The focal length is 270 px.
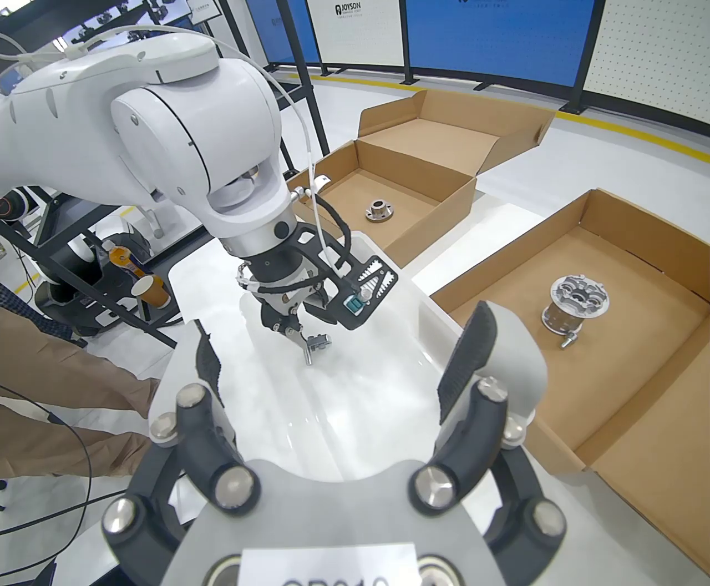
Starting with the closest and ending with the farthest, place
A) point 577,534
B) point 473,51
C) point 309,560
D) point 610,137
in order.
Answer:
1. point 309,560
2. point 577,534
3. point 610,137
4. point 473,51

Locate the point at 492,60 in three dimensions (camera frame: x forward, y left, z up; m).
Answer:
(1.594, -0.934, 1.470)

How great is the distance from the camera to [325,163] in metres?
0.596

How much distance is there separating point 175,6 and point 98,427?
3633 mm

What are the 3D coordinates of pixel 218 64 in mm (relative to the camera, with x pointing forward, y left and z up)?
(170, 87, 152)

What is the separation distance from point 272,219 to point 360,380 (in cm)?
22.9

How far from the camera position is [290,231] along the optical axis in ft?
0.791

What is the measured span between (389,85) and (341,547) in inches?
110.21

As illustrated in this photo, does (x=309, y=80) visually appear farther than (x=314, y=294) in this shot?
Yes

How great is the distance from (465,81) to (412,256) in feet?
7.012

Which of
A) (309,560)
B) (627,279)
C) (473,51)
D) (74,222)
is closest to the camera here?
(309,560)

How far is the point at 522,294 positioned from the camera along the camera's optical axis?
0.362 m

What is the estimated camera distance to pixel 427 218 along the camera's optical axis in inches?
16.22

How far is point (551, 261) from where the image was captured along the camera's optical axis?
0.382m

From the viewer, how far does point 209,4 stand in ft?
7.889

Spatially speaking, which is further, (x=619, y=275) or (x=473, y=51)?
(x=473, y=51)

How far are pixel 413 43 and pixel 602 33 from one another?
1.275 m

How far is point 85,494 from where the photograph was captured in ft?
3.425

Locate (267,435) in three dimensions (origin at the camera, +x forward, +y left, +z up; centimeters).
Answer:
(32.9, 9.9, -18.2)

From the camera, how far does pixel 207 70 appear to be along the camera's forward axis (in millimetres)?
163

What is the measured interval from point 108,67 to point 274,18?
4.018 m

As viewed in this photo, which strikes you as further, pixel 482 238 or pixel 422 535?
pixel 482 238

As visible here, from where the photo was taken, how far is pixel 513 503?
0.064m
